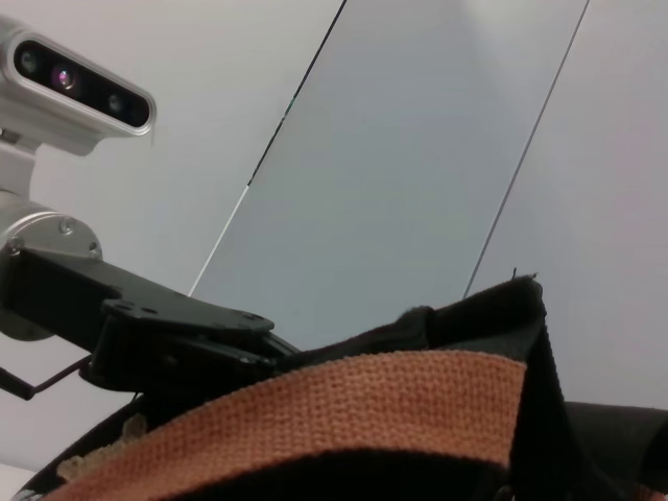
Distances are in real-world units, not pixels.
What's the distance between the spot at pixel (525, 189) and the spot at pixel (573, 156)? 5.7 centimeters
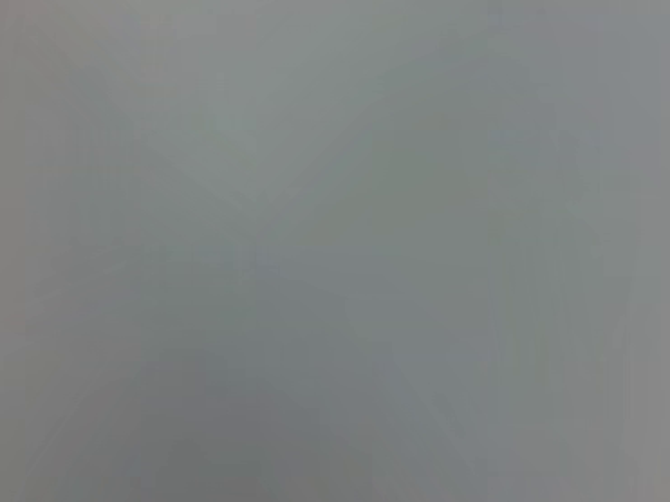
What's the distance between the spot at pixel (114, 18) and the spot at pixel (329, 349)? 21.4 centimeters
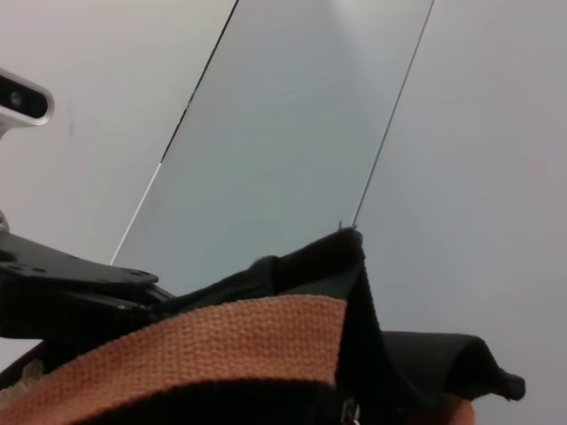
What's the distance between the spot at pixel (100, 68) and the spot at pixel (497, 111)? 55.1 centimeters
